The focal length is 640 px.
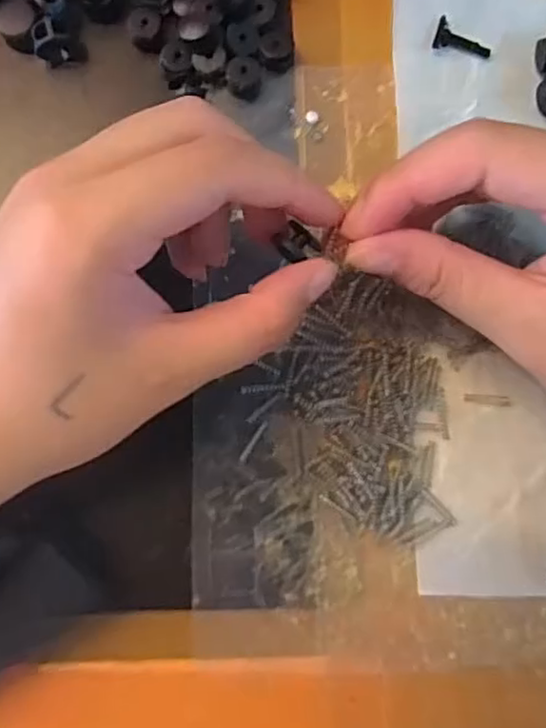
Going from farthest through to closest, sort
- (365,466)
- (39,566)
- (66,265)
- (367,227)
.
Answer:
(365,466) → (39,566) → (367,227) → (66,265)

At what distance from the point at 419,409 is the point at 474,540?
0.048 meters

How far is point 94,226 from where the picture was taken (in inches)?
5.80

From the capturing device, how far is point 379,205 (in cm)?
17.7

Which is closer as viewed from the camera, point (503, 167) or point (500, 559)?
point (503, 167)

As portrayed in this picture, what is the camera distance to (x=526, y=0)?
24.7 centimetres

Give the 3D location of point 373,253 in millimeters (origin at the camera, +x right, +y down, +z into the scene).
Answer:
(28, -32, 184)

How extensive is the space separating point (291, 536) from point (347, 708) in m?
0.057

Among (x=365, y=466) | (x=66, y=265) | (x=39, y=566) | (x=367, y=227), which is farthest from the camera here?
(x=365, y=466)

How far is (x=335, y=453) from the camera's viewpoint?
0.777 ft

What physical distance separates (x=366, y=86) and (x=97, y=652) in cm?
22.6

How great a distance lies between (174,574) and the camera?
0.237 meters

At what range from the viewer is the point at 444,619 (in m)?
0.245

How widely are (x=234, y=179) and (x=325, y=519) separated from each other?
5.19 inches

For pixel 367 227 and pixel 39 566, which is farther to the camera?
pixel 39 566

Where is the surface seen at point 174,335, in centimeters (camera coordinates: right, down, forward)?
(-2.6, -0.8, 17.1)

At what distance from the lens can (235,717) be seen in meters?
0.242

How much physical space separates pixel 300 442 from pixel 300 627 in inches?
2.39

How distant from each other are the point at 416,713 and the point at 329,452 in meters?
0.089

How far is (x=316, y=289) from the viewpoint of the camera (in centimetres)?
18.7

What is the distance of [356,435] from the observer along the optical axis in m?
0.237

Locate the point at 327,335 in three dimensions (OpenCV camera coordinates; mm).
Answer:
(19, -12, 237)
